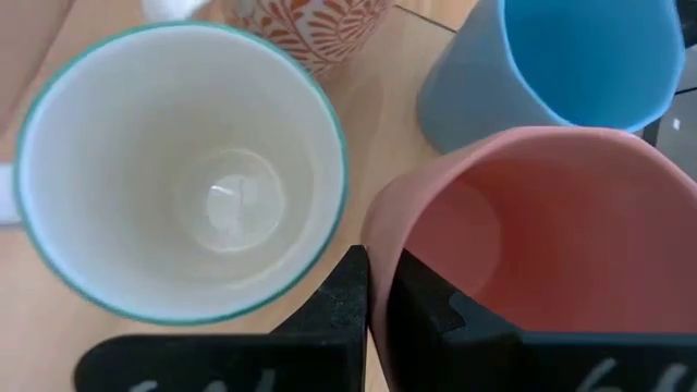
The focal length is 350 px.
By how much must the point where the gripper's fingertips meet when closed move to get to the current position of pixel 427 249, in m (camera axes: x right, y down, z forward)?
(0.023, 0.004, 0.038)

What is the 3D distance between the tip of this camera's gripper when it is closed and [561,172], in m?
0.065

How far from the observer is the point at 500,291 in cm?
14.6

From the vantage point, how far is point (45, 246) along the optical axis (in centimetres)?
8.4

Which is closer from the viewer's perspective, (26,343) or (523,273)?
(523,273)

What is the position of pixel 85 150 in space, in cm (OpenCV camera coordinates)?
(-7.2, -1.3, 9.6)

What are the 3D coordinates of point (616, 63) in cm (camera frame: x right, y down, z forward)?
(12.6, -6.2, 16.1)

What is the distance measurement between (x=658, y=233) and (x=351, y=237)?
139 millimetres

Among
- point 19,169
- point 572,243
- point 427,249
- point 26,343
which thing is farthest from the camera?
point 26,343

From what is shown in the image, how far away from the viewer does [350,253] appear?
9.9 centimetres

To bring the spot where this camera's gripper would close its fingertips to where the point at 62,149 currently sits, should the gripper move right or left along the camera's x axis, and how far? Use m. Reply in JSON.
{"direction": "left", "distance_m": 0.085}

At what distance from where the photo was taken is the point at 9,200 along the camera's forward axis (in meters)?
0.094

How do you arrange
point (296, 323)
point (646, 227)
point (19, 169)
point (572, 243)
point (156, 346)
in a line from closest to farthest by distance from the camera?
point (156, 346) < point (296, 323) < point (19, 169) < point (646, 227) < point (572, 243)

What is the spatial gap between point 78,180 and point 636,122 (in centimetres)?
20.4

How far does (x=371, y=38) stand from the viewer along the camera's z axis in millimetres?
221

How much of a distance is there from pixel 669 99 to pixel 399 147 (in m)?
0.126

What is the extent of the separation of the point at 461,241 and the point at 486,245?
12 millimetres

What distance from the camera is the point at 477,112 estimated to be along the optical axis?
0.163 m

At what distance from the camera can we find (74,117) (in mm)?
91

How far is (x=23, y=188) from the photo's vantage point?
0.273ft

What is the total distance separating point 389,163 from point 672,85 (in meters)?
0.133

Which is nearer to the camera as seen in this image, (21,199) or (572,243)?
(21,199)

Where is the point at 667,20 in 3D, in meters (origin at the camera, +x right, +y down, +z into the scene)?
(0.130, -0.072, 0.141)

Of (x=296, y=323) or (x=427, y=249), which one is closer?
(x=296, y=323)

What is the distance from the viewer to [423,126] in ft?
0.719

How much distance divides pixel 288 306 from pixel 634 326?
6.15 inches

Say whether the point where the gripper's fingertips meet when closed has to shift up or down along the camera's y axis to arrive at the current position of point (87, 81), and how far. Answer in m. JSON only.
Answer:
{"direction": "up", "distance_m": 0.049}
